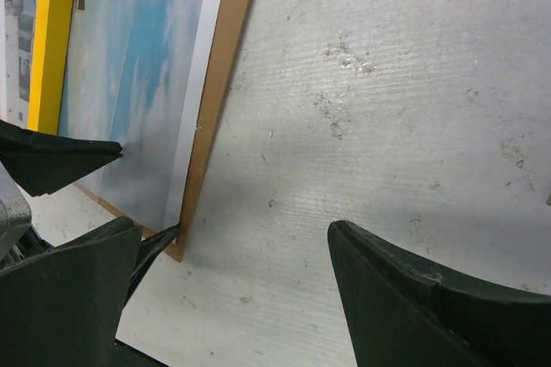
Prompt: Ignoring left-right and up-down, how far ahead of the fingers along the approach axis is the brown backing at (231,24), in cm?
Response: 12.9 cm

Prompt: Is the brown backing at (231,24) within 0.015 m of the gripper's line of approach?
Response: no

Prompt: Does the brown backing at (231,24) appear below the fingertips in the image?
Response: no

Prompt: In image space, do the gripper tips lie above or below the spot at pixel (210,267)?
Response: above

